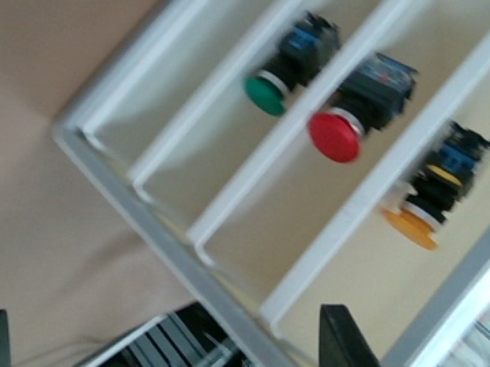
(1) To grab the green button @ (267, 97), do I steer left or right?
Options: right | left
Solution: right
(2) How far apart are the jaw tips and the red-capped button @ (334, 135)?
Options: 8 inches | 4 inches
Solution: 8 inches
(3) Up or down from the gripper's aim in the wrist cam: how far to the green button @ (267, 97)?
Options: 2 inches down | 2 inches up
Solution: 2 inches up
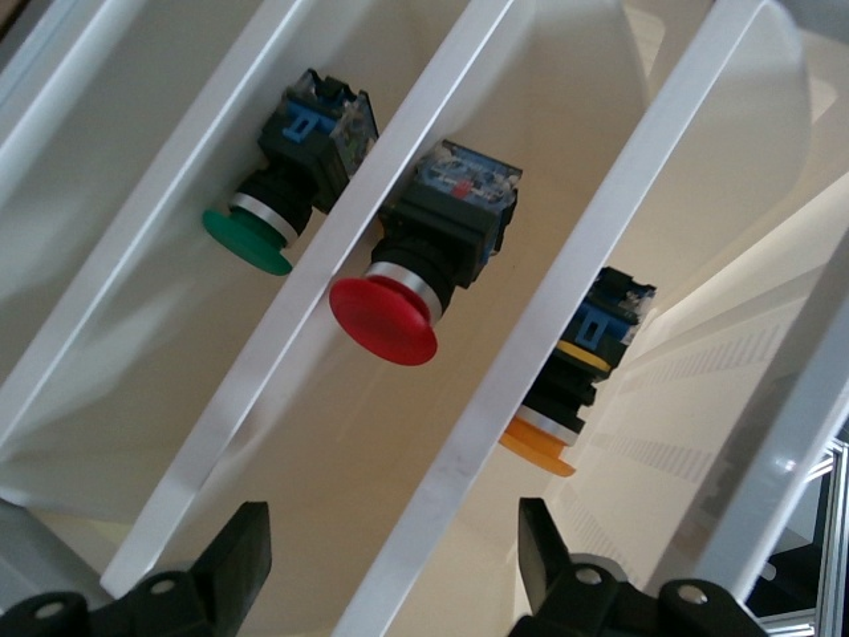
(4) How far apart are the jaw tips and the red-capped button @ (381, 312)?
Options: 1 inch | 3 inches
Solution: 3 inches
